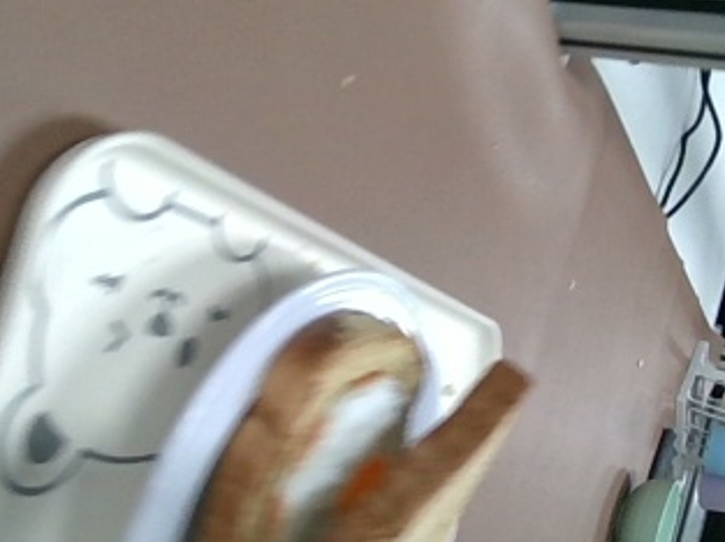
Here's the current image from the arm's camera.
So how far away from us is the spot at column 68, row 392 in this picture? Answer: 274 millimeters
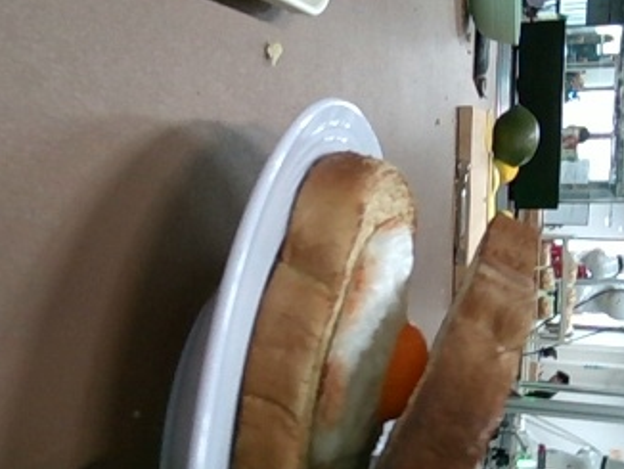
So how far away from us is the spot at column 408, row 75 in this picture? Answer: 528 millimeters
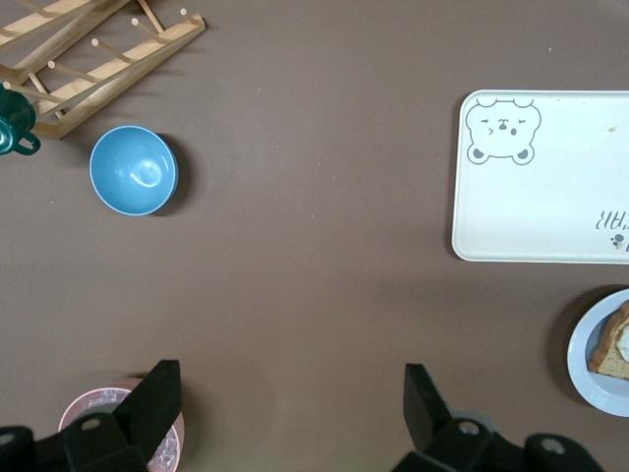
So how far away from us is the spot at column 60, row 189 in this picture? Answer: 643 millimeters
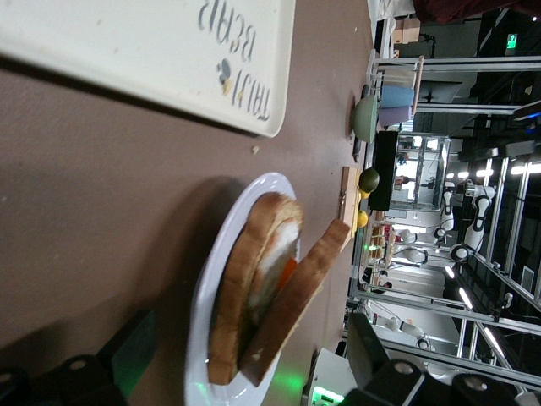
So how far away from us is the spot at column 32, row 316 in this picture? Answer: 126 millimeters
